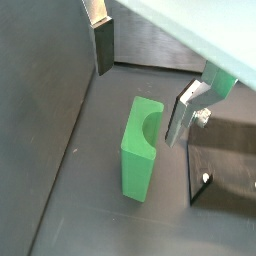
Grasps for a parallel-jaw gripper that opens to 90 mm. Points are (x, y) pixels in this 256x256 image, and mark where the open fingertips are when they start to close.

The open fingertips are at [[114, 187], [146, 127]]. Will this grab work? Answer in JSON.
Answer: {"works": false, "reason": "finger_hits_object"}

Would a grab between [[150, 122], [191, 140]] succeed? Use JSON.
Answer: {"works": false, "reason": "finger_hits_object"}

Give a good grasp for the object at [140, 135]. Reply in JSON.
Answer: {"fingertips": [[114, 168], [167, 126]]}

